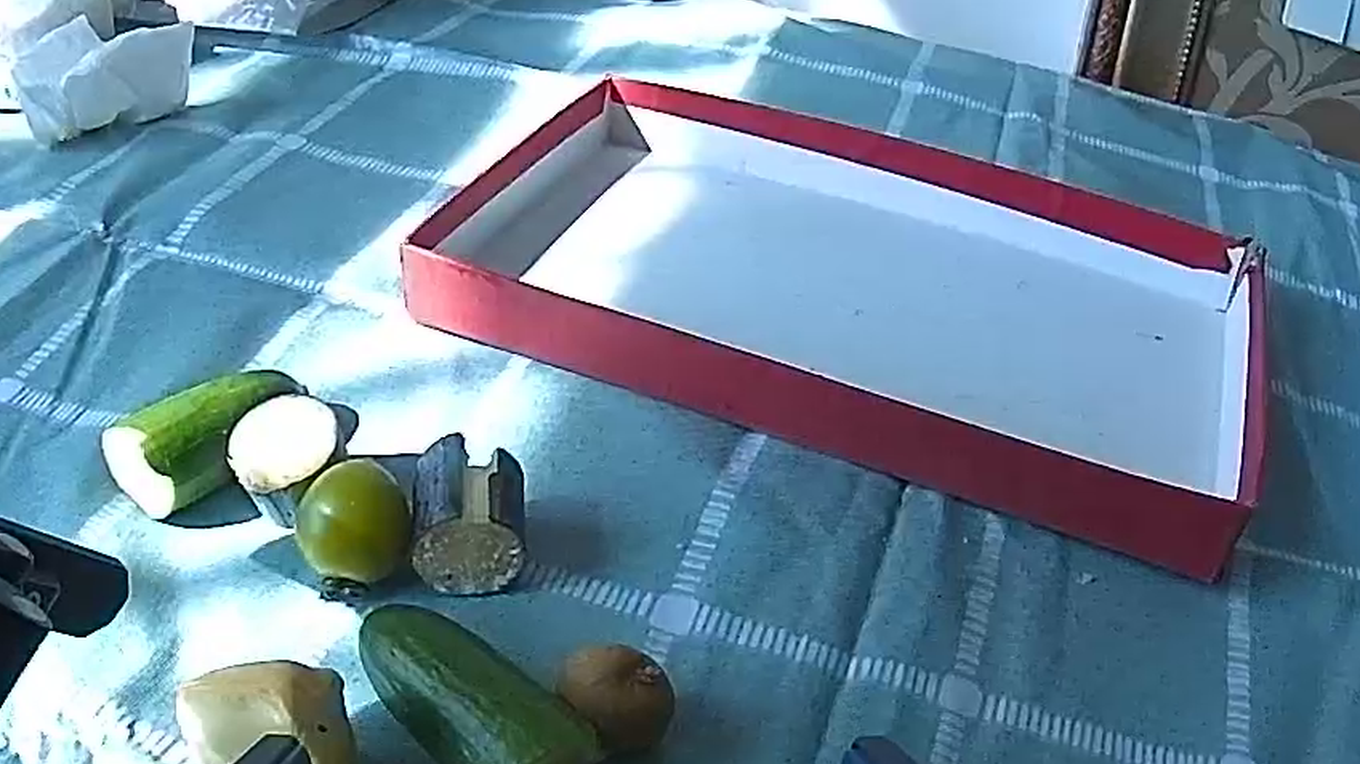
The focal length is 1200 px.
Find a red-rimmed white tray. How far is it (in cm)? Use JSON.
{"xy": [990, 335], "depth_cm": 45.6}
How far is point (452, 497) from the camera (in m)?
0.343
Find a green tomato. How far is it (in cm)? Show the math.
Location: (350, 529)
Endpoints: (353, 460), (353, 585)
Apparent size = 585 - 460 = 125 px
Actual size: about 3.7 cm
Depth = focal length * actual size / apparent size = 1200 * 3.7 / 125 = 35.5 cm
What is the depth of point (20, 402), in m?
0.418
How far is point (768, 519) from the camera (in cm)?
37.8
